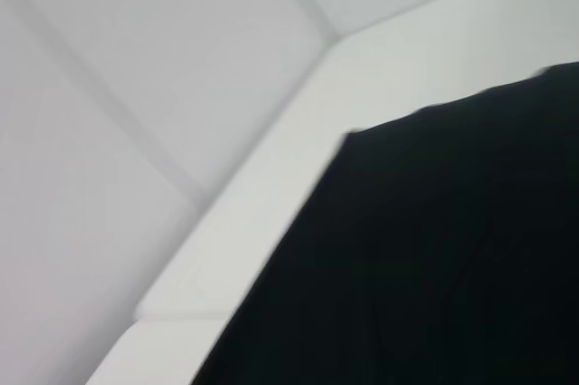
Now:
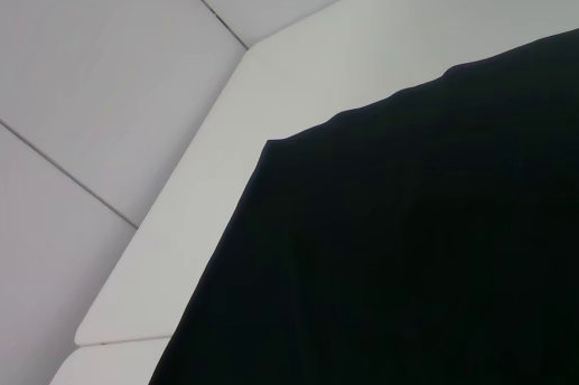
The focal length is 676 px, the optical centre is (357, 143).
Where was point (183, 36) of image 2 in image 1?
[272, 25]
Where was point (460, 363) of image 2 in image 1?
[535, 355]
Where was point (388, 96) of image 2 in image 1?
[477, 93]
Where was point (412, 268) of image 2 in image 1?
[489, 259]
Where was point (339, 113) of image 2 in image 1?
[423, 108]
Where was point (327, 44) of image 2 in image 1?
[413, 41]
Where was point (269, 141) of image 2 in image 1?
[345, 133]
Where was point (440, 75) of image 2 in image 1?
[535, 74]
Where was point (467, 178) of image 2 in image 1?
[553, 175]
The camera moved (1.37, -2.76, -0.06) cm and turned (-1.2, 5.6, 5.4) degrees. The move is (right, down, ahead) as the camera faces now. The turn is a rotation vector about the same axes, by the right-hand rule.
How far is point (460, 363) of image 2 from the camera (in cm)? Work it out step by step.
Same point in image 1: (535, 355)
Lens distortion: small
Corrected for the turn = (535, 355) rotated by (1.2, -5.6, -5.4) degrees = (483, 321)
Parallax in y = 321 - 363 = -42 px
Pixels from centre = 321 - 143 = 178 px
Depth = (focal length · move down - pixels from centre · move ahead) / parallax = (676 · (-2.76) - 178 · (-0.06)) / (-42) = (-1865.76 - (-10.68)) / (-42) = -1855.08 / (-42) = 44.2 cm
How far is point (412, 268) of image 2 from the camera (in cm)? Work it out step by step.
Same point in image 1: (489, 259)
Lens distortion: small
Corrected for the turn = (489, 259) rotated by (1.2, -5.6, -5.4) degrees = (431, 233)
Parallax in y = 233 - 268 = -35 px
Pixels from centre = 233 - 143 = 90 px
Depth = (focal length · move down - pixels from centre · move ahead) / parallax = (676 · (-2.76) - 90 · (-0.06)) / (-35) = (-1865.76 - (-5.4)) / (-35) = -1860.36 / (-35) = 53.2 cm
